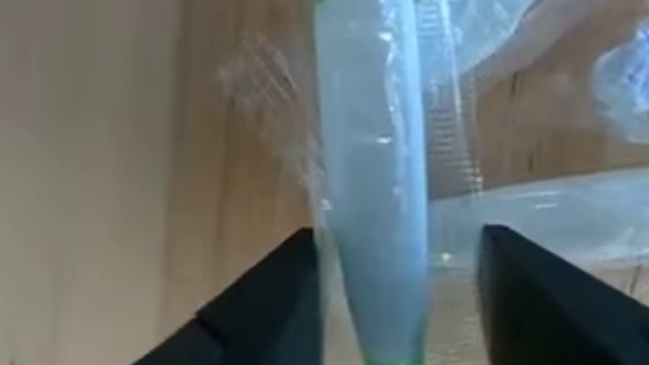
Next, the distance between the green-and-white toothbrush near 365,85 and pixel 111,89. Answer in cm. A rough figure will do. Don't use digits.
Five centimetres
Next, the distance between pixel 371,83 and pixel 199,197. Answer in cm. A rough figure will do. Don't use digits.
Five centimetres
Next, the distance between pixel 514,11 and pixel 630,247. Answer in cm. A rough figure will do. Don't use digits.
Four centimetres
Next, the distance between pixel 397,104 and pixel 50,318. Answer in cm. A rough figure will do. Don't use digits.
Eight centimetres
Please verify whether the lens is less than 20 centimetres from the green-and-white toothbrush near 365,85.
Yes
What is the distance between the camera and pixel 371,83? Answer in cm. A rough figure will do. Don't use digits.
Nine centimetres
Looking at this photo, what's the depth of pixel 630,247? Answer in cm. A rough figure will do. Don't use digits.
Twelve centimetres
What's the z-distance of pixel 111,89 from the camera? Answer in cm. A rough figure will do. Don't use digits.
Twelve centimetres
